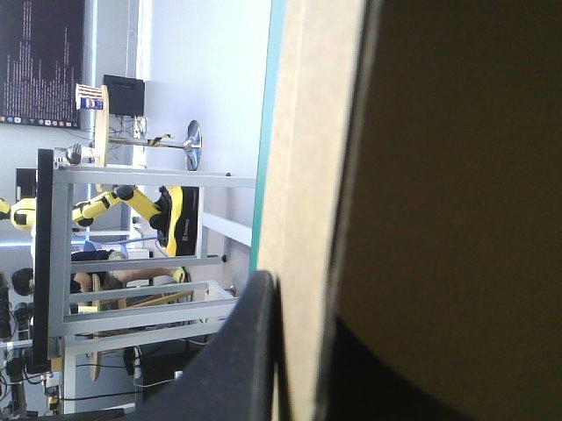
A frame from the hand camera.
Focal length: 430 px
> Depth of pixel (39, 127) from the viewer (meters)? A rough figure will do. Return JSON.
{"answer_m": 3.4}
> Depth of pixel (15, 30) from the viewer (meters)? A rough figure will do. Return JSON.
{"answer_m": 3.3}
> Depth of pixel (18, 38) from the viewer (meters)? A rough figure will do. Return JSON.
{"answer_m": 3.3}
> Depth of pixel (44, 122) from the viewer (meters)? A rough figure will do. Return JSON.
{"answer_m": 3.4}
